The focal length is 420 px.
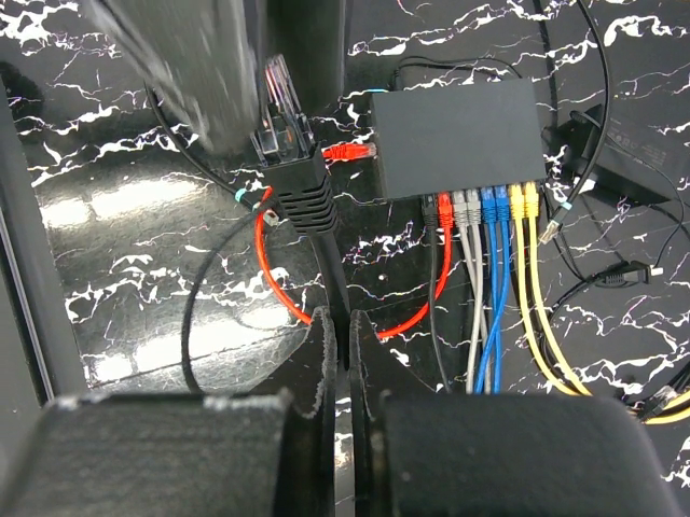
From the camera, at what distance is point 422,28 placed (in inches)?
16.64

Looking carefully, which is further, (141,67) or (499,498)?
(141,67)

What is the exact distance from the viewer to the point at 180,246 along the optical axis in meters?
0.395

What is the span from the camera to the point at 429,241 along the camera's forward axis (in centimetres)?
41.2

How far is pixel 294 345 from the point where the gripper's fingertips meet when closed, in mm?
267

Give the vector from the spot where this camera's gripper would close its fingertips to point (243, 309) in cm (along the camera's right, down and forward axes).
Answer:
(-9.9, 2.5, 25.1)

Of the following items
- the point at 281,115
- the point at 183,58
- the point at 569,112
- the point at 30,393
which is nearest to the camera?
the point at 183,58

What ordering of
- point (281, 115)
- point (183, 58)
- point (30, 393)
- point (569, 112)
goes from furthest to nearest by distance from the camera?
point (569, 112), point (30, 393), point (281, 115), point (183, 58)

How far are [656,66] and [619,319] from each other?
0.275 meters

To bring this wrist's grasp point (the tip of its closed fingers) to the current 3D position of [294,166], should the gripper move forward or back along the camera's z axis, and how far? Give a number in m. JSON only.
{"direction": "back", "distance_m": 0.054}

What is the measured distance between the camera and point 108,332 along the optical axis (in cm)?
38.8

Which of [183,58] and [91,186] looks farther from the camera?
[91,186]

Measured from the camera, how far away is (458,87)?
400 millimetres

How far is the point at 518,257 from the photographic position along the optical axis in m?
0.419

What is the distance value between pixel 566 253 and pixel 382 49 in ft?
0.921

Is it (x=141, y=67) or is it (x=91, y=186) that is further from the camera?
(x=91, y=186)

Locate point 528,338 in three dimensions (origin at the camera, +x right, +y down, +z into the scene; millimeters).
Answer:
(182, 77, 426)

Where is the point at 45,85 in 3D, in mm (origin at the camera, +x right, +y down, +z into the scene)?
(-280, -164, 385)

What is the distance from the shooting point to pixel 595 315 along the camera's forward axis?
1.436 ft

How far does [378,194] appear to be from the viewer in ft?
1.364

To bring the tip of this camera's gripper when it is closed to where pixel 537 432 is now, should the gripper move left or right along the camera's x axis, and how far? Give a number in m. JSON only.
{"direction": "right", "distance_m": 0.016}

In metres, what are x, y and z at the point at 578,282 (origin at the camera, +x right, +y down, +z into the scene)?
(0.238, 0.020, 0.437)

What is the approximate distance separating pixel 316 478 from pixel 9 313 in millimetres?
423

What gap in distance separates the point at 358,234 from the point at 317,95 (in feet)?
0.998

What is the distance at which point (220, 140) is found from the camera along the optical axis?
77 millimetres

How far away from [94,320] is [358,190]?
0.276m

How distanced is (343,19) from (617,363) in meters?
0.471
